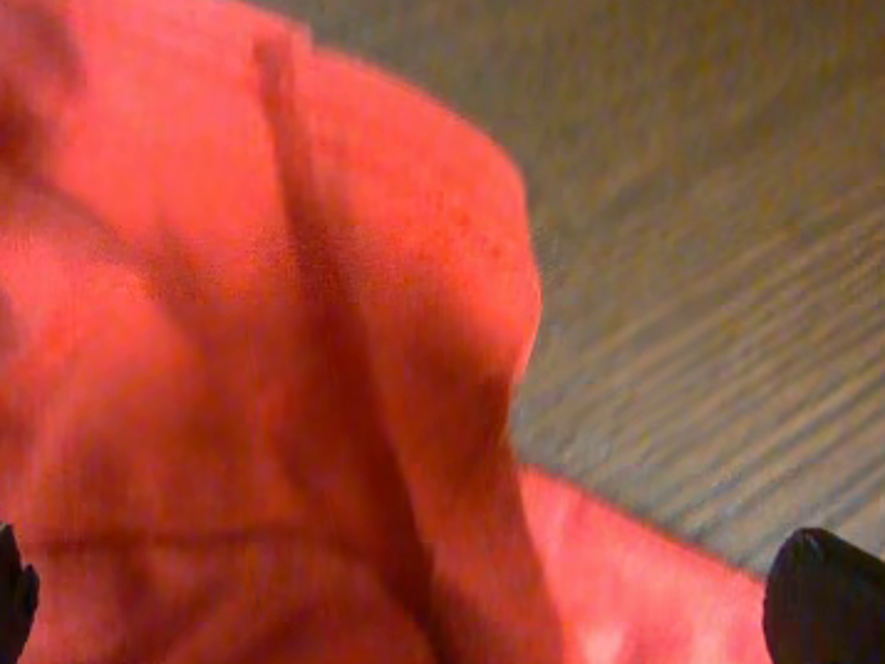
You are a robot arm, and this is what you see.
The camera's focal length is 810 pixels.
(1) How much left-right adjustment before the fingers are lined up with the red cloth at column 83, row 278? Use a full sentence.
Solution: The sideways correction needed to align the end effector with the red cloth at column 83, row 278 is 6.1 centimetres left.
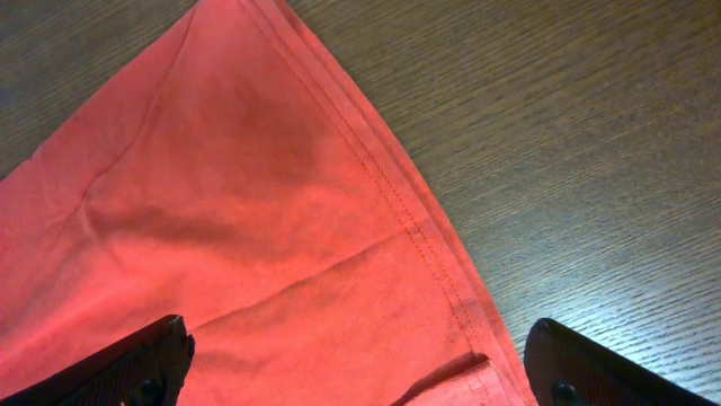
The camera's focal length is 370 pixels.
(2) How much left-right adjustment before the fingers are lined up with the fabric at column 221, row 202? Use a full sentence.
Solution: The sideways correction needed to align the end effector with the fabric at column 221, row 202 is 7.5 centimetres left.
